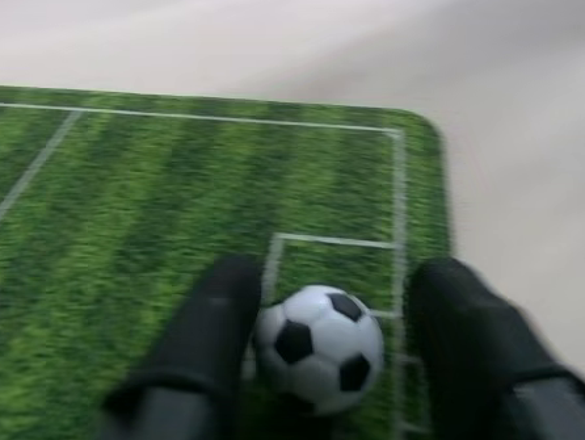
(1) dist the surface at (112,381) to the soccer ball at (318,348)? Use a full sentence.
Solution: The direct distance between the surface at (112,381) and the soccer ball at (318,348) works out to 0.046 metres.
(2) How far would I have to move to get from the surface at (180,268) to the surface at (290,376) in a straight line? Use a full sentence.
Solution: The surface at (180,268) and the surface at (290,376) sit about 0.047 metres from each other.
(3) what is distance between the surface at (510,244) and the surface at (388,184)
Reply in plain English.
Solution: Straight-line distance, the surface at (510,244) to the surface at (388,184): 0.038 metres.
